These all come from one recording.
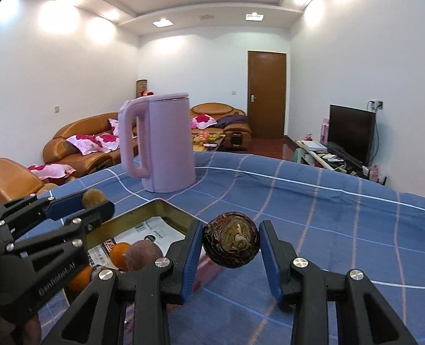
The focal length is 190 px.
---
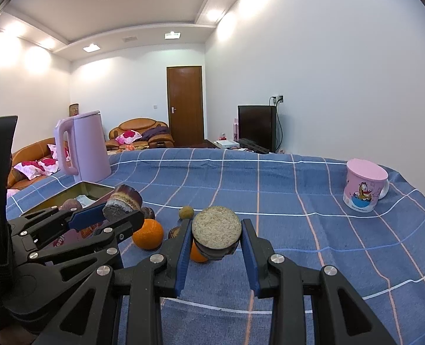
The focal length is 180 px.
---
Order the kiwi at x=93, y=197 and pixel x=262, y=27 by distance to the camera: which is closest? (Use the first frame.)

The kiwi at x=93, y=197

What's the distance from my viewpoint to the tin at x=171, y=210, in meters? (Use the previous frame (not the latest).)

0.30 meters

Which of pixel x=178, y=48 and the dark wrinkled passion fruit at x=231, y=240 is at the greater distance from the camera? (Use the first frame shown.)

Pixel x=178, y=48

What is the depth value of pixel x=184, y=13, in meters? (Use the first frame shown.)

2.81 meters

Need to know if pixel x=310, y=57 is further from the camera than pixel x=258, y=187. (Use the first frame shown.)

Yes

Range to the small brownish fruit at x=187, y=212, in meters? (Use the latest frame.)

0.29 meters

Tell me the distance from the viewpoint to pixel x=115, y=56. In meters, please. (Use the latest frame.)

3.31 meters

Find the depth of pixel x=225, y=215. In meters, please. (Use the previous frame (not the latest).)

0.12 meters

